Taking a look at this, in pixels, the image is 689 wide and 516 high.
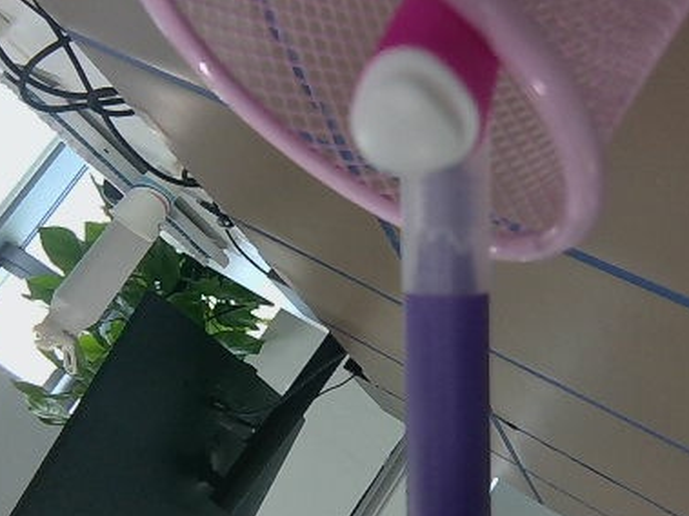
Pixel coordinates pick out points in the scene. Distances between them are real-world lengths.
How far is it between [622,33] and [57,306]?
1493mm

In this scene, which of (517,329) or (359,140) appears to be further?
(517,329)

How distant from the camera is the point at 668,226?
0.322 m

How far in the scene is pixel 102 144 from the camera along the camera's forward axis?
1.181 metres

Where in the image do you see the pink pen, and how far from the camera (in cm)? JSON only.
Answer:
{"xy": [439, 24], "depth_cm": 10.0}

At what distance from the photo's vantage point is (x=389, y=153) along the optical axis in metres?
0.101

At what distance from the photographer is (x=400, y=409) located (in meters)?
1.310

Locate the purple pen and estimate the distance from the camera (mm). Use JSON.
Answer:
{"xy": [446, 462], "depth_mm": 137}

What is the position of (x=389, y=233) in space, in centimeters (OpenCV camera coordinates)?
(2.9, -1.6, 54.4)

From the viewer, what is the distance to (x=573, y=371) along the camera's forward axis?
22.06 inches

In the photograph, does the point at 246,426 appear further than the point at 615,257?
Yes

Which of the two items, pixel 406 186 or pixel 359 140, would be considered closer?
pixel 359 140

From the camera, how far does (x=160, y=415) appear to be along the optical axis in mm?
1106

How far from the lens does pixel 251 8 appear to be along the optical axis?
6.74 inches

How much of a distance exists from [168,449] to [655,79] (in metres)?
0.994

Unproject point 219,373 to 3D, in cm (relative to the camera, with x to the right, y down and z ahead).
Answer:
(-17.7, 16.4, 119.4)

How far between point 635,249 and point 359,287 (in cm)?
39.4

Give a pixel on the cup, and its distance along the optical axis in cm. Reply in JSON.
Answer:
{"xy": [626, 9], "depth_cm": 12.6}

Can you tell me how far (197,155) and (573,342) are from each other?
32.2 cm

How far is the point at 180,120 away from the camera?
1.997ft
